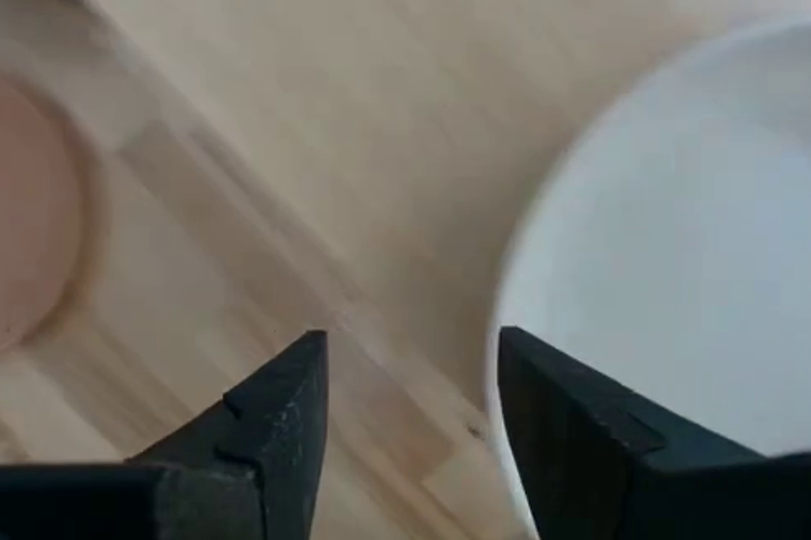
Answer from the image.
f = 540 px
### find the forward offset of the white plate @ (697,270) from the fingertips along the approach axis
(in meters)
0.079 meters

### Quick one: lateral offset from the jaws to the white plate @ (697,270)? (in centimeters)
Right 10.5 centimeters

